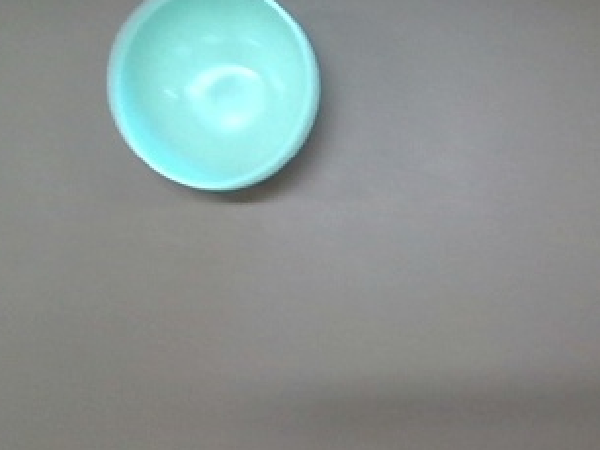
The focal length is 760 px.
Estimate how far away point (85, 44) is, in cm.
54.9
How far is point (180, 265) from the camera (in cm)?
56.0
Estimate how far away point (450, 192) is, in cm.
54.9
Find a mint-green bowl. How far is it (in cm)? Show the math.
Pixel: (214, 79)
Opposite edges: (138, 8), (288, 159)
Span in the image = sqrt((288 - 138)**2 + (159 - 8)**2) = 213 px
Physical span ~ 14.0 cm
Depth = focal length * physical span / span in the image = 760 * 14.0 / 213 = 50.0 cm
